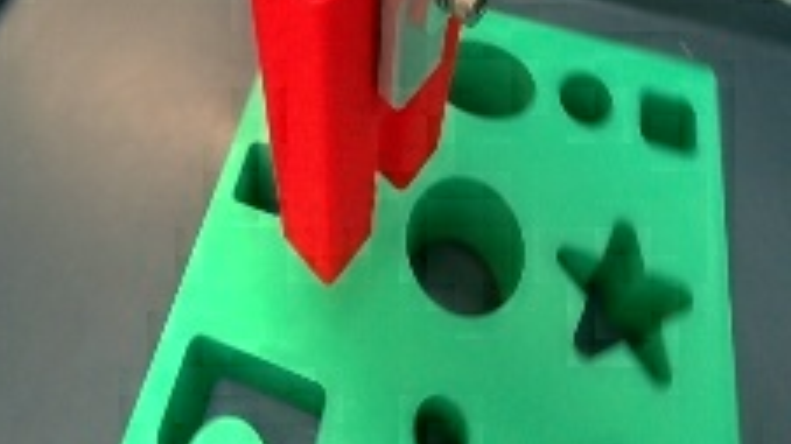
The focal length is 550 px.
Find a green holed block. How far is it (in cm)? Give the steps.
Position in the image: (544, 312)
Endpoints: (176, 304), (729, 304)
Apparent size = 729 - 176 = 553 px
Physical size ≈ 23.8 cm
Depth = focal length × physical size / apparent size = 550 × 23.8 / 553 = 23.7 cm
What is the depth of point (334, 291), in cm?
24.0
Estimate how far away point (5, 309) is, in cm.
29.5
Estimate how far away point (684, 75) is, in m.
0.281
